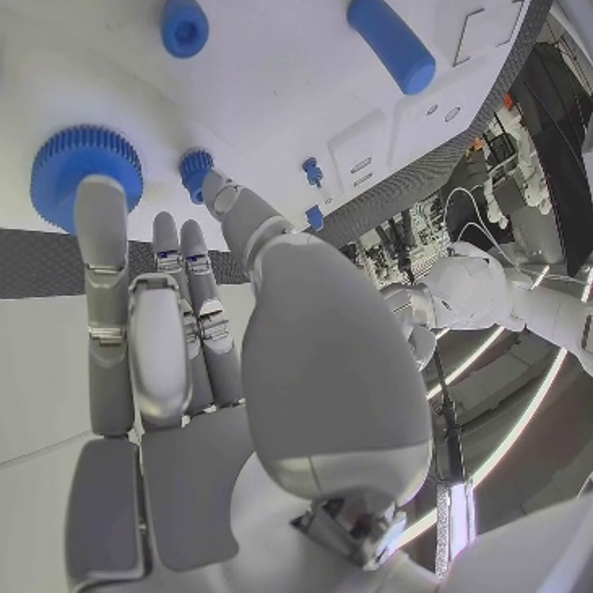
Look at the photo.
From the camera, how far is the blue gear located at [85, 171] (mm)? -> Approx. 61 mm.
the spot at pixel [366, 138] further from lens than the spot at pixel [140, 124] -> Yes.
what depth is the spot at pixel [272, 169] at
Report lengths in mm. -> Approx. 170 mm.
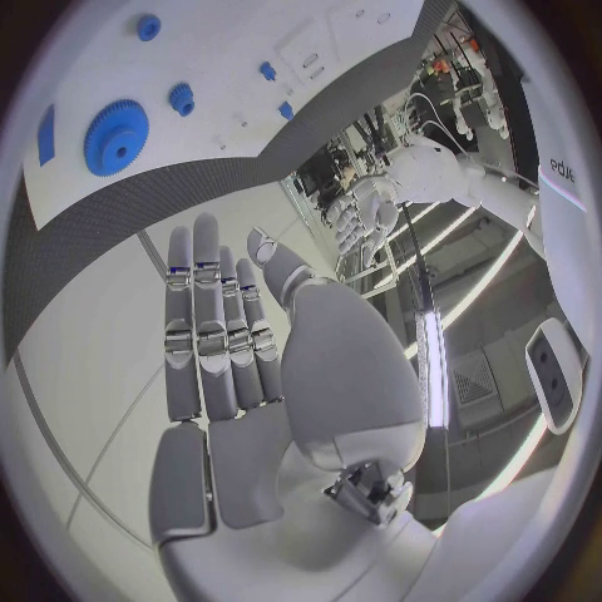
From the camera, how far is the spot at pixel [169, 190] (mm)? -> Approx. 214 mm.
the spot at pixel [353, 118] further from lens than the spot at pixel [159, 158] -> Yes.
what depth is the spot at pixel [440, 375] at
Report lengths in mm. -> Approx. 488 mm.
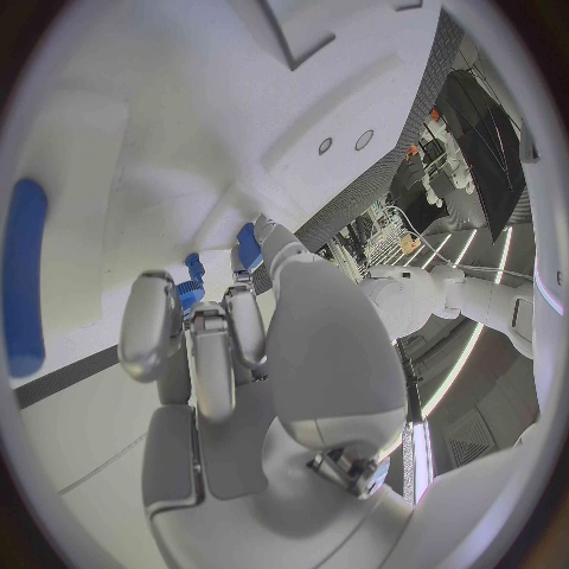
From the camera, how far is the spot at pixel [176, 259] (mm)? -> Approx. 115 mm.
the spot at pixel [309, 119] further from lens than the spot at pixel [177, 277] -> No.
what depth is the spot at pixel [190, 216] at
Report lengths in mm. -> Approx. 91 mm.
